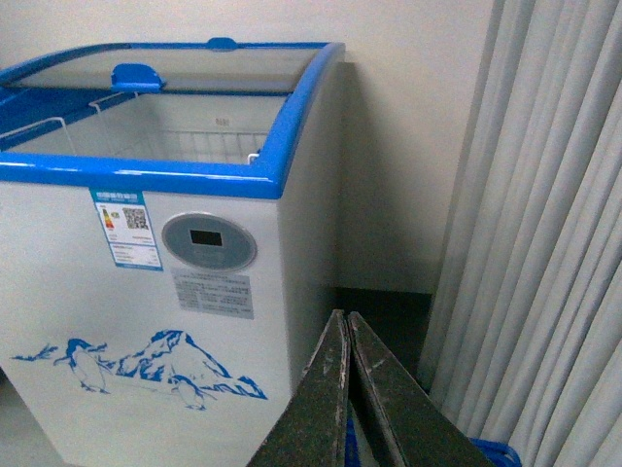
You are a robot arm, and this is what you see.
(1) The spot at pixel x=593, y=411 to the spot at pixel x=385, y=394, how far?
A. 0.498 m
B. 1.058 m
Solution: A. 0.498 m
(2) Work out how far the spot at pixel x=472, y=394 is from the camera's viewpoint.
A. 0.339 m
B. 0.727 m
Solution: B. 0.727 m
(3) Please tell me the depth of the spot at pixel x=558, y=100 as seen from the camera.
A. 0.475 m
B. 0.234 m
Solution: A. 0.475 m
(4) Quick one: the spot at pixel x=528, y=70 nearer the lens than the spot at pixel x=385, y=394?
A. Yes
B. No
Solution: B. No
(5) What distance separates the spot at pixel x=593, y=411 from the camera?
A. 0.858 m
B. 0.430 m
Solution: B. 0.430 m
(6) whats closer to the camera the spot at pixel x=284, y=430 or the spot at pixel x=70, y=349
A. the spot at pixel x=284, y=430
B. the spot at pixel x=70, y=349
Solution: A. the spot at pixel x=284, y=430
